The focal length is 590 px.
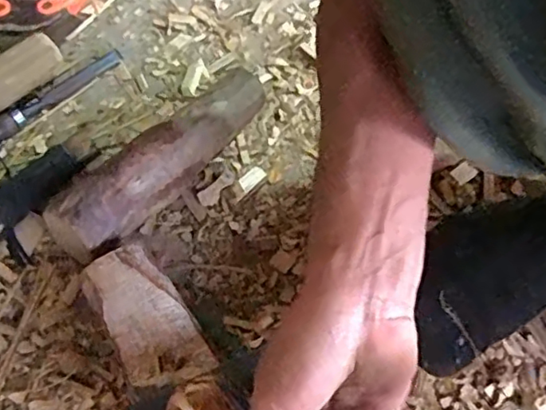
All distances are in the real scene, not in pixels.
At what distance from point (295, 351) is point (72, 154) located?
0.34 m

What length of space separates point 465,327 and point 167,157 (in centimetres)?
28.3

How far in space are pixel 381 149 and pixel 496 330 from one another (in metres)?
0.18

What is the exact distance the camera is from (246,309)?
0.53 metres

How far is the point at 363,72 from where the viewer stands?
343 millimetres

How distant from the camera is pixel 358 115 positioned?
342 mm

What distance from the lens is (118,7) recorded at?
0.69 meters

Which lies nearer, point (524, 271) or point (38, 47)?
point (524, 271)

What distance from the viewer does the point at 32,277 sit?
1.697 ft

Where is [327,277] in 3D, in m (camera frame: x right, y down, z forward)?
(0.027, 0.038, 0.309)

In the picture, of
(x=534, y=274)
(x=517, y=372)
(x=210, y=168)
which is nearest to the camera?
(x=534, y=274)

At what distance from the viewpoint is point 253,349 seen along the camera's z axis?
0.51m

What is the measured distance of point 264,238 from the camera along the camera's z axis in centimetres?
57.3

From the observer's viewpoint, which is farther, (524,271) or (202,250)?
(202,250)

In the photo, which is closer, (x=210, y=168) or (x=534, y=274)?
(x=534, y=274)

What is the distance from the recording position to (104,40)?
2.168 ft

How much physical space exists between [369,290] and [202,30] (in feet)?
1.55

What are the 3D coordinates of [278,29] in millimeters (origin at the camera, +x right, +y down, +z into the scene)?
(3, -201, 707)

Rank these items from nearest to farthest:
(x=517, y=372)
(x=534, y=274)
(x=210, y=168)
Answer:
(x=534, y=274) < (x=517, y=372) < (x=210, y=168)

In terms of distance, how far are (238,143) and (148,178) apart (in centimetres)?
13.1

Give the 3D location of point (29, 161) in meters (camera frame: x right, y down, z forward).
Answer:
(-0.249, -0.045, 0.574)

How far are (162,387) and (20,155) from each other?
0.966 feet

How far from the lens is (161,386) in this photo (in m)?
0.44
